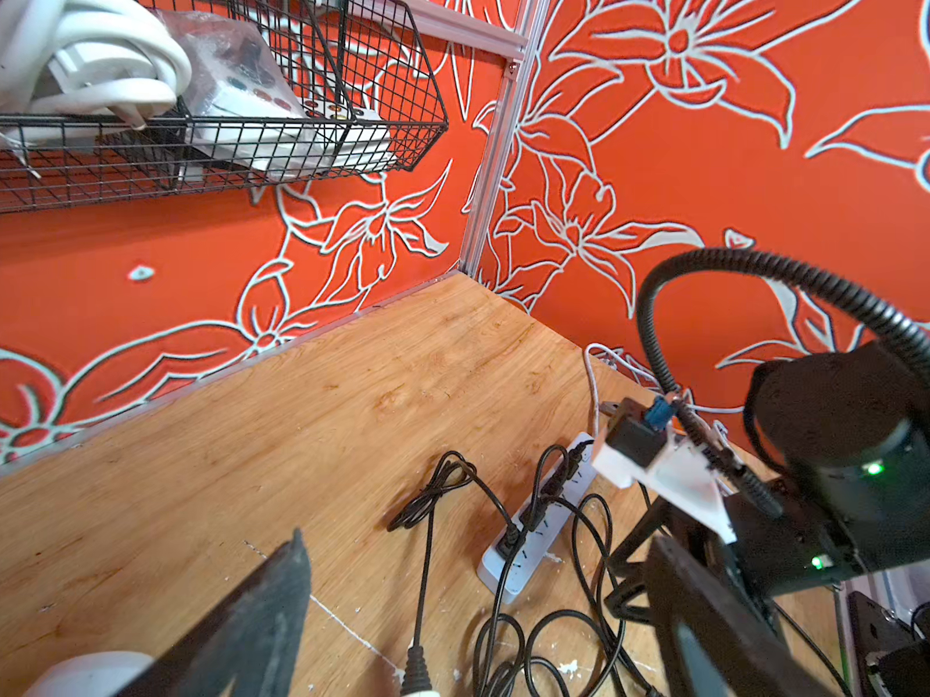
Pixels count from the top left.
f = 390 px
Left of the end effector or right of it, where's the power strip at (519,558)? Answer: right
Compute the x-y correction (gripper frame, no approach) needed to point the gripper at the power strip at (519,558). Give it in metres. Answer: 0.045m to the right; 0.271m down
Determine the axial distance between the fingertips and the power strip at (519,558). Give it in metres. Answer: 0.191m
